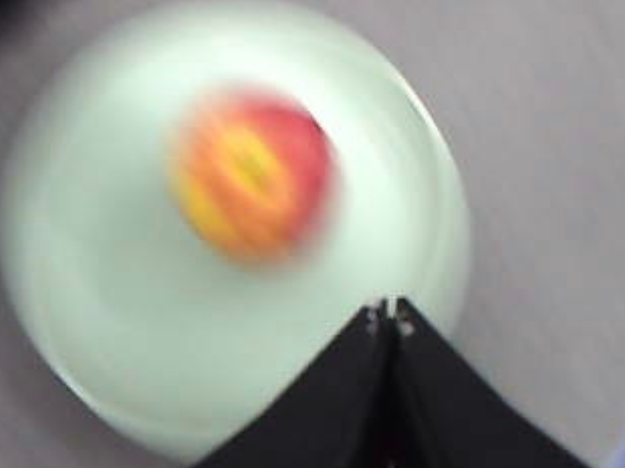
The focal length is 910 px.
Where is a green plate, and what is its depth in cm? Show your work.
Pixel: (178, 339)
Opposite edges: (18, 312), (424, 109)
Apparent size = √((424 - 18)² + (312 - 109)²) = 454 px
Real size ≈ 20.6 cm
Distance = focal length · real size / apparent size = 910 · 20.6 / 454 = 41.3 cm
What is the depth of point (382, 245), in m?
0.434
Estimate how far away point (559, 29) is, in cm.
48.0
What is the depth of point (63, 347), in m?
0.400
